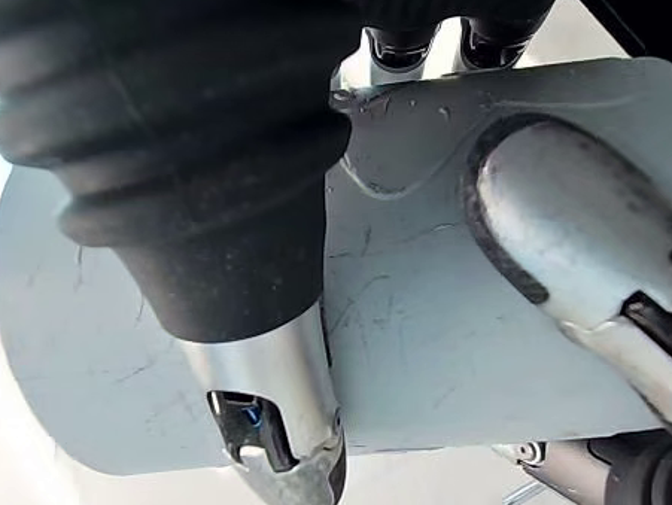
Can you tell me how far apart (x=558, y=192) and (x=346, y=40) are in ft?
0.124

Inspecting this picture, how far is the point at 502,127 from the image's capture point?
0.268ft

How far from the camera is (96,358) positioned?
8.6 cm

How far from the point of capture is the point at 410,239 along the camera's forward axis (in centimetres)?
8.3

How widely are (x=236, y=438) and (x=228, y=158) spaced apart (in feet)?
0.140

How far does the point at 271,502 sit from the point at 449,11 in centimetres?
9.2

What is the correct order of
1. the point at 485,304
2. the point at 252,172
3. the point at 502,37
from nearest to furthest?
the point at 252,172 → the point at 485,304 → the point at 502,37

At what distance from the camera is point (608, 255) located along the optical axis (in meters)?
0.067

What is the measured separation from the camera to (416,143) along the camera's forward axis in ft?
0.288

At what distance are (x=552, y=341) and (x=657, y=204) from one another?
0.028 meters

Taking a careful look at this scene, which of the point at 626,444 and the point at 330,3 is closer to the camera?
the point at 330,3

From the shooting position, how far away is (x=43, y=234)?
8.7 cm

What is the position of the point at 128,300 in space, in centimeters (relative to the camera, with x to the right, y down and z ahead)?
(-4.0, 0.9, 8.5)

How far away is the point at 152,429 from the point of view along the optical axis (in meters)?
0.089

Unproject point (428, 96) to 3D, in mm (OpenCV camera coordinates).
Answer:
(18, -30, 94)

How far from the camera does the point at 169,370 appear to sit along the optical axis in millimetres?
86

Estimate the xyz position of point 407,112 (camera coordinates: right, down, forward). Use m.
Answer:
(0.013, -0.026, 0.091)

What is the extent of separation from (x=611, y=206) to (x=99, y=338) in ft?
0.299

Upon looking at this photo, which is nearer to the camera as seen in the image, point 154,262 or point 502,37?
point 154,262

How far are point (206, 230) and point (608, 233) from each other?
0.056 metres

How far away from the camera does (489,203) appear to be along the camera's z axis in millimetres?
72

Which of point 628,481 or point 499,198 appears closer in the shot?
point 499,198

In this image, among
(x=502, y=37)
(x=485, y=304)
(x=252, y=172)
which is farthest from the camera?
(x=502, y=37)
